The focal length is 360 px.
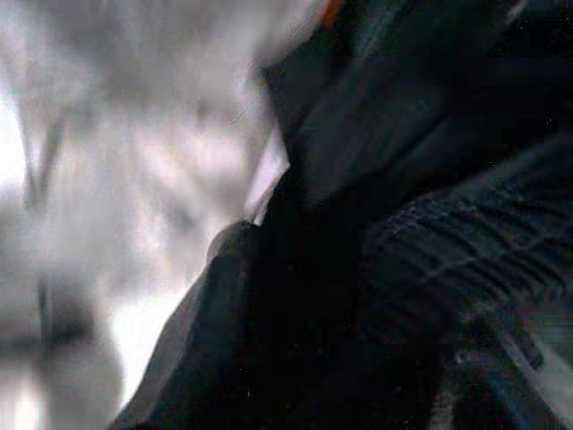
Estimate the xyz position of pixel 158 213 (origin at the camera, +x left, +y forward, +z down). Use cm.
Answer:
(30.1, 83.0, 0.1)

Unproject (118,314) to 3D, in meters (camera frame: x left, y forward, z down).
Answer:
(0.332, 0.701, 0.200)

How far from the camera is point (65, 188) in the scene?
0.803 m

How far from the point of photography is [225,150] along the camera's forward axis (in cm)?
97.3

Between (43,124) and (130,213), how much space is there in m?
0.331

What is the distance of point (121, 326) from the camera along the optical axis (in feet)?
2.266

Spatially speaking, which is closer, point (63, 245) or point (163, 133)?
point (63, 245)

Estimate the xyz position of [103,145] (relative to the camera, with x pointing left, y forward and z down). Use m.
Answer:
(0.458, 0.884, -0.168)

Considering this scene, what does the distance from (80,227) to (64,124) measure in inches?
11.92

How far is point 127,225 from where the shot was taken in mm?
797

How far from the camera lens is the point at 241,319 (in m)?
0.060

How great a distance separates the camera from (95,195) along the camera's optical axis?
81.2 cm

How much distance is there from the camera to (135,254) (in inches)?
30.26

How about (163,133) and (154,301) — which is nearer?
(154,301)

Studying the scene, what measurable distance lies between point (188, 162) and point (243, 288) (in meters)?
0.905

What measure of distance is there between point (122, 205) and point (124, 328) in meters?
0.279

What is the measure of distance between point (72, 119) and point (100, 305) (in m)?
0.498

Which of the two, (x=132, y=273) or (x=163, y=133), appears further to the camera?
(x=163, y=133)

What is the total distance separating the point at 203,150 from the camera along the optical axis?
3.129 ft

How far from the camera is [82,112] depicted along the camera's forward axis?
3.011 ft

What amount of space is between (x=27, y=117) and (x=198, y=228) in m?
0.509
